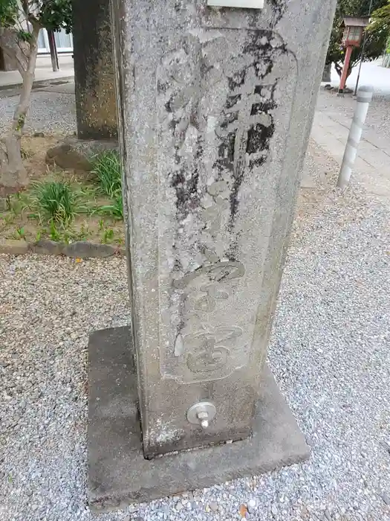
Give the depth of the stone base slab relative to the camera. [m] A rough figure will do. Approximately 1.3m
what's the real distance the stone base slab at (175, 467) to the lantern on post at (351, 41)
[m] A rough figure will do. Approximately 4.3m
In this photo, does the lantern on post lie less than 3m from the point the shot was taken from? No
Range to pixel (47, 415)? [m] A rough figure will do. Approximately 1.4m
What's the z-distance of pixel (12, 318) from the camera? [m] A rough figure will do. Approximately 1.6m
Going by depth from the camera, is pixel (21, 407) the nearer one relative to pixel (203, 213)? No
